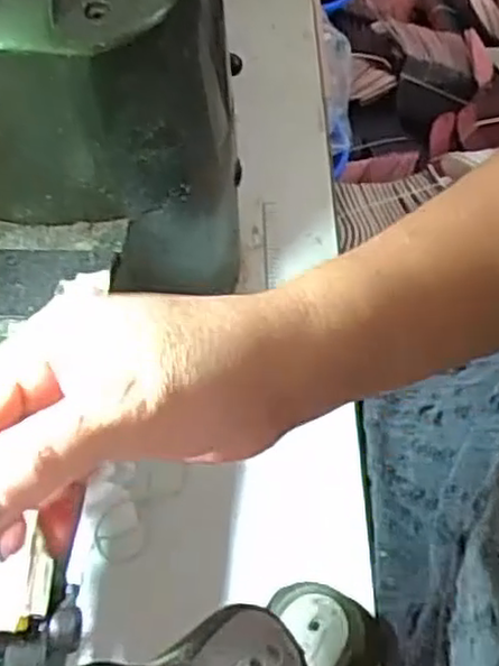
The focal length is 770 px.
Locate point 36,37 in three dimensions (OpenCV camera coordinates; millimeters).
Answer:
(-99, -137, 343)

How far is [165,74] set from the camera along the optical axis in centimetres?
38.5

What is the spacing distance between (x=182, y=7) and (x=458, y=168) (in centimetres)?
102.3

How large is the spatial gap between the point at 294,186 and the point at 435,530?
345 mm

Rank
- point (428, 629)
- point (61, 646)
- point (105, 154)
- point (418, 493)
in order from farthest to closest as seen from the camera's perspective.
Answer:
1. point (418, 493)
2. point (428, 629)
3. point (105, 154)
4. point (61, 646)

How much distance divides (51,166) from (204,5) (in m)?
0.12

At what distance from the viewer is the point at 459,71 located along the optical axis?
1642 mm

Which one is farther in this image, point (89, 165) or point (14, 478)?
point (89, 165)

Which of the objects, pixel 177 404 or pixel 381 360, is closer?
pixel 177 404

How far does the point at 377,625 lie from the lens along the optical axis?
1.628 feet

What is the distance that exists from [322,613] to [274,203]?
365 mm

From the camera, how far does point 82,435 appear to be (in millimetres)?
220

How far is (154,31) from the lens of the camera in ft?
1.20

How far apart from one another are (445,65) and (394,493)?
52.88 inches

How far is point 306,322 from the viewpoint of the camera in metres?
0.26

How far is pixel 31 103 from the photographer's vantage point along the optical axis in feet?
1.21

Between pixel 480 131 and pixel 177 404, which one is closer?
pixel 177 404

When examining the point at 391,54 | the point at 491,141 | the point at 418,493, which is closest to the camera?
the point at 418,493

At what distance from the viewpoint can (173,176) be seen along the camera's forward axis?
1.468 feet

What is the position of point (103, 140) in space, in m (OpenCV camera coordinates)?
(-0.077, -0.102, 0.397)

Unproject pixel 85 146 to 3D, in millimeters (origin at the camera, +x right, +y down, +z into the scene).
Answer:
(-86, -99, 396)

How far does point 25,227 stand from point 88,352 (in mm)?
231

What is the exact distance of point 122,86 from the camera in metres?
0.38
